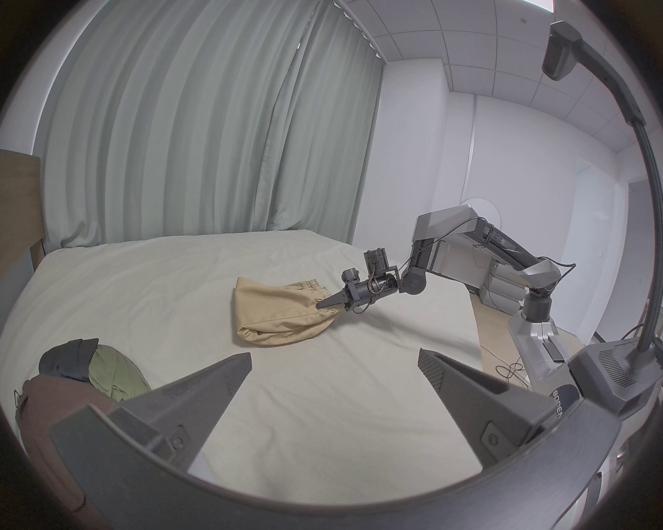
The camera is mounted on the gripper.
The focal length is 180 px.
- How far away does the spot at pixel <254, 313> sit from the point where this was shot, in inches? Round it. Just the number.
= 14
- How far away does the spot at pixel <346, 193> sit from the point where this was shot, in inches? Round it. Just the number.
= 80
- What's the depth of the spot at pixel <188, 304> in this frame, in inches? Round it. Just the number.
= 15
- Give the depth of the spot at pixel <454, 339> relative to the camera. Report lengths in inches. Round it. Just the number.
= 18
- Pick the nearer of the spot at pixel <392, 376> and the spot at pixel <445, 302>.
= spot at pixel <392, 376>
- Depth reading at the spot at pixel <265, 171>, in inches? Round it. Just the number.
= 46
